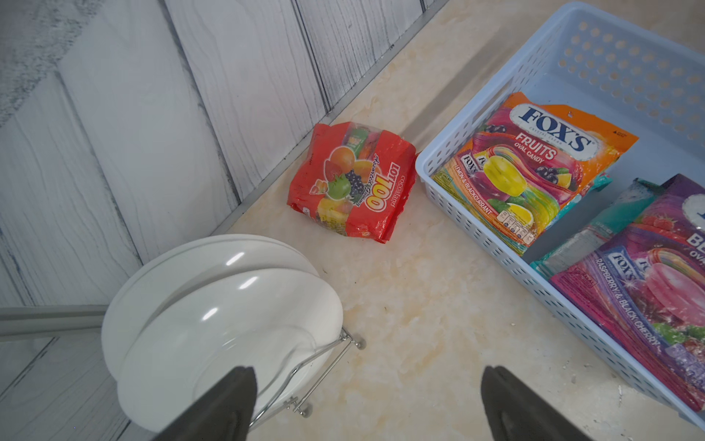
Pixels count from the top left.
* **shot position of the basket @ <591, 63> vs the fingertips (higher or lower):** higher
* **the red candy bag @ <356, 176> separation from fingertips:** 267 millimetres
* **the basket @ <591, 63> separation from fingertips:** 409 millimetres
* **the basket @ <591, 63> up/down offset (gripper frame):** up 125 millimetres
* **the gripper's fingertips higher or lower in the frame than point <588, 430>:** higher
